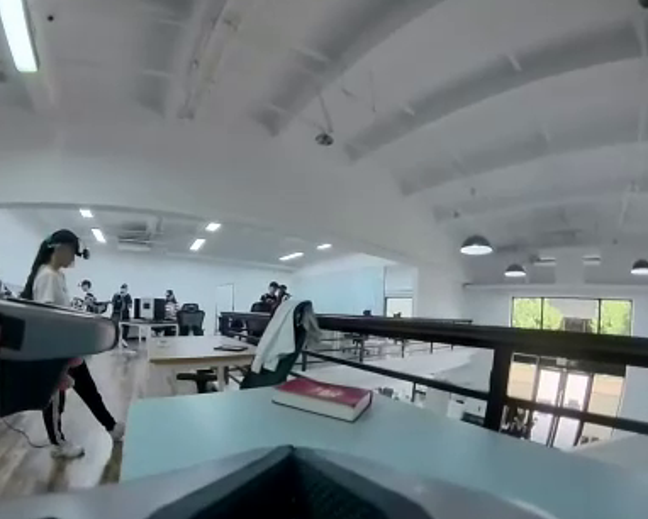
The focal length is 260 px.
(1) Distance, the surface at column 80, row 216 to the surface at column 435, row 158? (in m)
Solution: About 6.73 m, straight-line.
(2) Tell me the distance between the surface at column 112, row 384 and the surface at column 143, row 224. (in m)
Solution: Around 3.49 m.
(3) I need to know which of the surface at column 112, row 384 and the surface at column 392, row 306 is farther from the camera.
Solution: The surface at column 392, row 306 is further away.
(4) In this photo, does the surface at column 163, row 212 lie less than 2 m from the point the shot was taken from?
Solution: nope
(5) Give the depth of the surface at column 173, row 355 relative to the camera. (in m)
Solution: About 1.32 m.
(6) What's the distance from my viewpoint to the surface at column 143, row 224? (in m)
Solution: About 4.85 m.
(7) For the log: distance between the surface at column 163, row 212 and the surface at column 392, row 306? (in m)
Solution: Close to 4.32 m.
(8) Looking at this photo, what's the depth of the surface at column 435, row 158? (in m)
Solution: Looks like 4.13 m.
